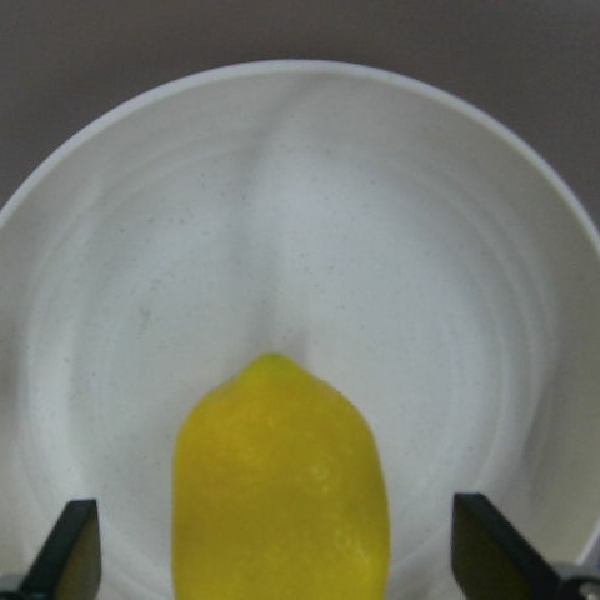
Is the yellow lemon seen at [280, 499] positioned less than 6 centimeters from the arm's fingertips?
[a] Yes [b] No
a
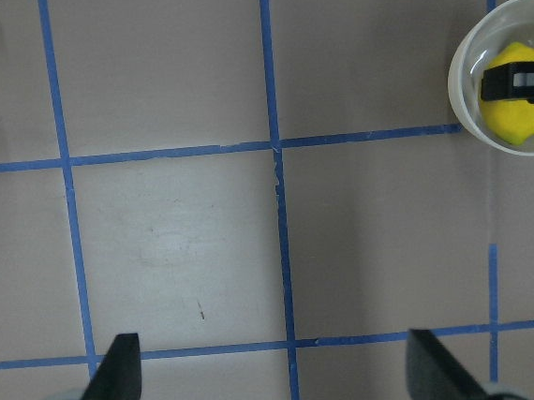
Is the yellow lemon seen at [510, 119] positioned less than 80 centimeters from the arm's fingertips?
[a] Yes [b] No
a
